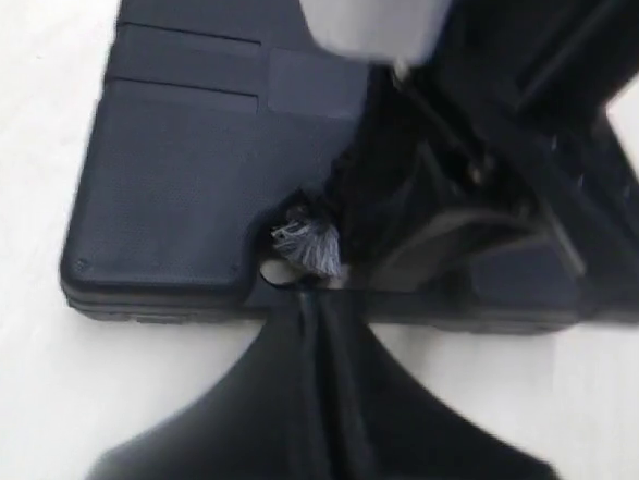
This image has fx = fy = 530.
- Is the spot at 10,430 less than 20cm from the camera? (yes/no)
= no
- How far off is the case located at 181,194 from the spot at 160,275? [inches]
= 1.6
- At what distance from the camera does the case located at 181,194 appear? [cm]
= 25.2
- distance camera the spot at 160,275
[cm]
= 23.5
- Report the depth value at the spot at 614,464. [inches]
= 11.9
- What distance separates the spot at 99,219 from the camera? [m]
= 0.240
